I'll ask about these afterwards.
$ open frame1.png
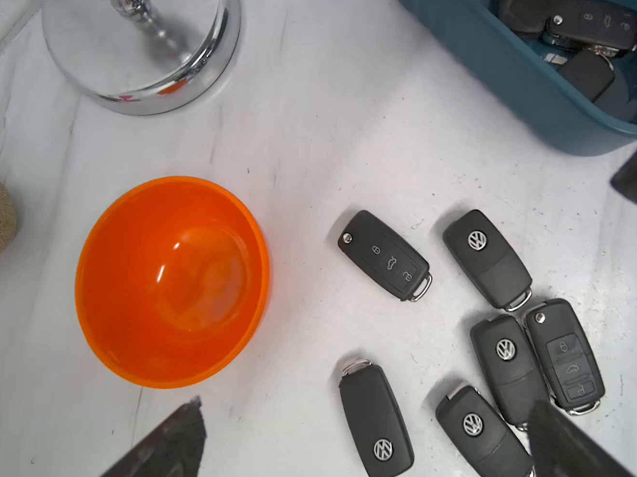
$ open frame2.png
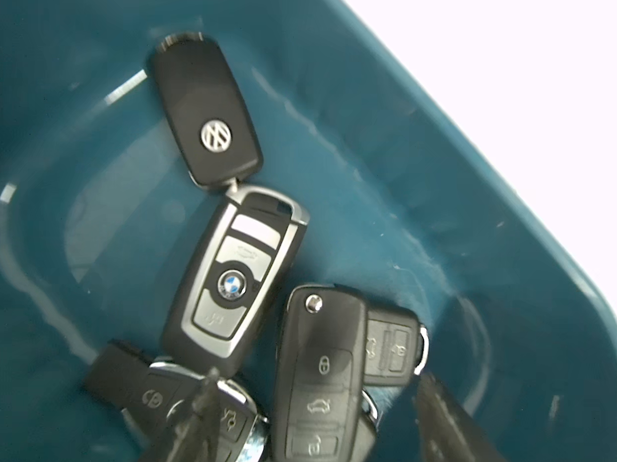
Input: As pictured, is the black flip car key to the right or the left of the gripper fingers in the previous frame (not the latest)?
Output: Right.
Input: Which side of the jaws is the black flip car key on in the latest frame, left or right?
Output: Left.
